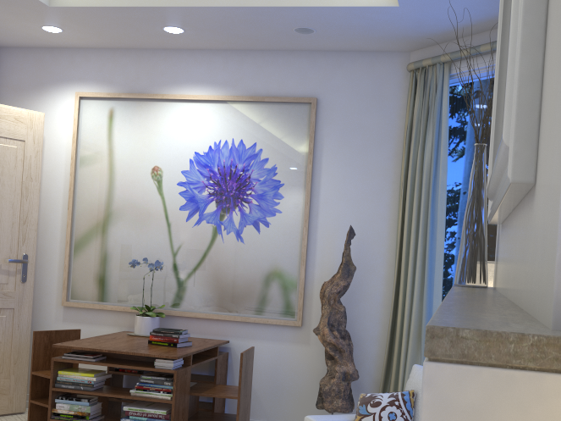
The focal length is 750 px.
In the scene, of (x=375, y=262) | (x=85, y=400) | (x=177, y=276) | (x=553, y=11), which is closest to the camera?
(x=553, y=11)

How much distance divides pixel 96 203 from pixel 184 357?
4.83 ft

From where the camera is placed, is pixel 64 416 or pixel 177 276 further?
pixel 177 276

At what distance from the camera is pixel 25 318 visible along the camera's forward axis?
5.04 meters

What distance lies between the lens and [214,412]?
463cm

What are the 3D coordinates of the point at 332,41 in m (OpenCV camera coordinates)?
(0.32, -1.03, 4.64)

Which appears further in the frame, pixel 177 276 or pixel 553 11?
pixel 177 276

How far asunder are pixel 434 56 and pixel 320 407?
7.29ft

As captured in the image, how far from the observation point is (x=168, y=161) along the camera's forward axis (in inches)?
199

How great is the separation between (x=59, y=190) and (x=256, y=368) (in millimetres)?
1843

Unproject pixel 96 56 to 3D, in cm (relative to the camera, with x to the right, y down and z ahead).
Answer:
(-125, -104, 526)

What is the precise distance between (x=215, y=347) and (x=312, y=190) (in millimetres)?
1173

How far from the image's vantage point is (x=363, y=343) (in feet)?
15.3

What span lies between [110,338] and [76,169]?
127cm

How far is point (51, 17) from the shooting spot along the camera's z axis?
15.2 ft

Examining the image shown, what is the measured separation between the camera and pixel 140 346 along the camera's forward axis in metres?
4.30

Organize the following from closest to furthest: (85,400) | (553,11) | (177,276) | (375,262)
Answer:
(553,11) → (85,400) → (375,262) → (177,276)

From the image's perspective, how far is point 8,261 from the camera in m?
4.91

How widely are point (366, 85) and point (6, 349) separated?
290 cm

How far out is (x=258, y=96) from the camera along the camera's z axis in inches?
194

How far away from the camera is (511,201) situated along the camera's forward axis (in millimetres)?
1086

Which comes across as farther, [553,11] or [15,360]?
[15,360]

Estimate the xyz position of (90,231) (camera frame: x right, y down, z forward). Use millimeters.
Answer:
(-1287, 147, 5160)
